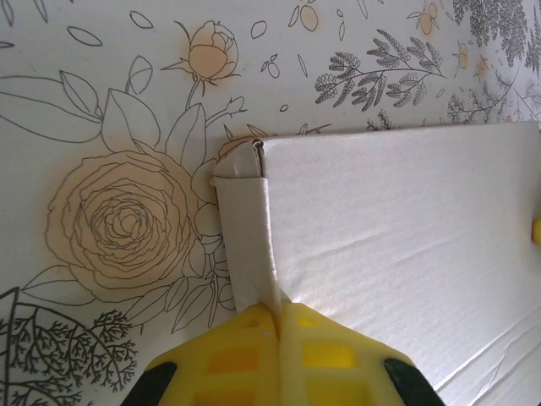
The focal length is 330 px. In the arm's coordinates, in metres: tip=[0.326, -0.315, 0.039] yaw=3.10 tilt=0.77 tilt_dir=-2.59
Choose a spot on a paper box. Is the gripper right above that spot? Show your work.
Paper box: at (397, 203)
Going straight down, the gripper lands at: (241, 304)
Error right in the image ≈ 0.052 m
Error up in the image ≈ 0.033 m
Image right, in the arm's axes = (cos(yaw), sin(yaw)) = (cos(3.10), sin(3.10)) = (-0.999, 0.042)
Image up, in the arm's axes = (-sin(yaw), cos(yaw)) = (-0.042, -0.999)
Move = error right × image right + error up × image up = 0.052 × (-0.999, 0.042) + 0.033 × (-0.042, -0.999) = (-0.053, -0.031) m
New position = tip + move = (0.326, -0.315) + (-0.053, -0.031) = (0.273, -0.346) m
Distance to move = √((-0.053)² + (-0.031)²) = 0.061 m
Lined up (within 0.02 m)? 0.061 ≥ 0.02, so no
